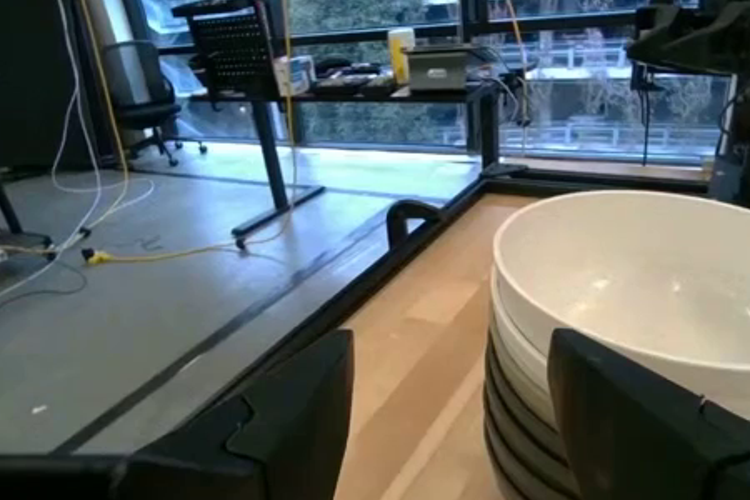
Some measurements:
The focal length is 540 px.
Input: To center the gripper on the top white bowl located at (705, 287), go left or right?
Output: right
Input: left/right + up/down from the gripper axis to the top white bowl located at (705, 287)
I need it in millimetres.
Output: right 150 mm, then down 56 mm
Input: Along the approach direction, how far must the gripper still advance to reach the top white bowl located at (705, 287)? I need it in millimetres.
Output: about 168 mm
